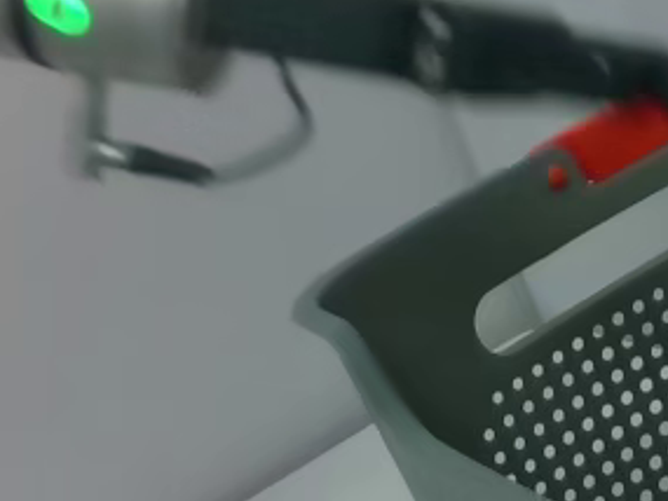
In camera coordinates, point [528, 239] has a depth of 21.5 inches.
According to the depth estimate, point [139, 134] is 34.2 inches from the camera.
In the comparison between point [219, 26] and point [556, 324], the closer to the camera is point [219, 26].
